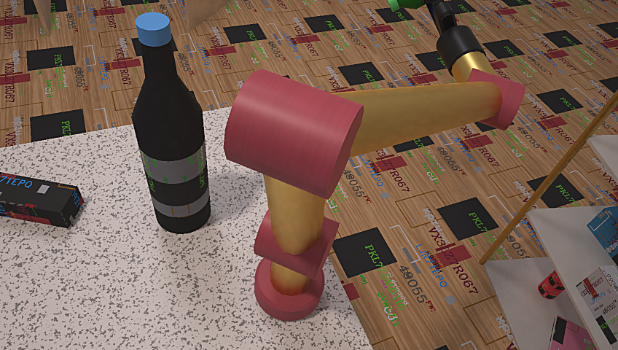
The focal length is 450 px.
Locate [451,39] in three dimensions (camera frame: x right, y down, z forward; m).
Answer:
(0.210, -0.199, 0.665)

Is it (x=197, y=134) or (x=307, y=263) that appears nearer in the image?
(x=307, y=263)

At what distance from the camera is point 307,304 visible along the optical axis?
538 mm

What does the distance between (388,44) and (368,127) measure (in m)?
1.88

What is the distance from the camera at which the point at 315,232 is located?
0.42m

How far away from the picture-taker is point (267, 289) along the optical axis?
1.782 feet

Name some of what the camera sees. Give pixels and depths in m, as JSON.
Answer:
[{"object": "bottle", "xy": [170, 133], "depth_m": 0.476}]

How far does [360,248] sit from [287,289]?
85.2 centimetres

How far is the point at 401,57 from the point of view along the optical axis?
2.03 meters

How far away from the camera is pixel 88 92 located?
5.430 ft

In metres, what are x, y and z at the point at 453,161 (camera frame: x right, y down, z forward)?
(0.527, -0.049, 1.644)

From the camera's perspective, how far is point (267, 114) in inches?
10.75

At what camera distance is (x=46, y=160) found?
67.3 centimetres

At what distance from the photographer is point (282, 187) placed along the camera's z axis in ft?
1.06

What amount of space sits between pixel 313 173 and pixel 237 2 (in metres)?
2.10

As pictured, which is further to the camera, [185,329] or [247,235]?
[247,235]

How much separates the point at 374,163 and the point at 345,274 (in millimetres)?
456
